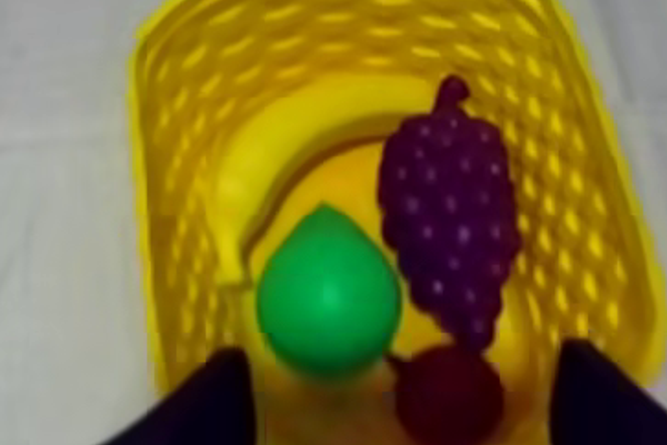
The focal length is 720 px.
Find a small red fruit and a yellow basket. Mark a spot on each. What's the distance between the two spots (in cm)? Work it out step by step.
Small red fruit: pixel (451, 396), depth ≈ 27.4 cm
Yellow basket: pixel (169, 193), depth ≈ 25.2 cm
Gap in the image plane ≈ 13.0 cm
Depth gap = 27.4 - 25.2 = 2.2 cm
Total distance = sqrt(gap in the image plane^2 + depth gap^2) = sqrt(13.0^2 + 2.2^2) = 13.2 cm
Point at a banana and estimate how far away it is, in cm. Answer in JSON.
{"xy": [276, 168], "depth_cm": 31.4}
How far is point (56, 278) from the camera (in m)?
0.316
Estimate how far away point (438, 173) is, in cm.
31.2
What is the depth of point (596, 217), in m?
0.289
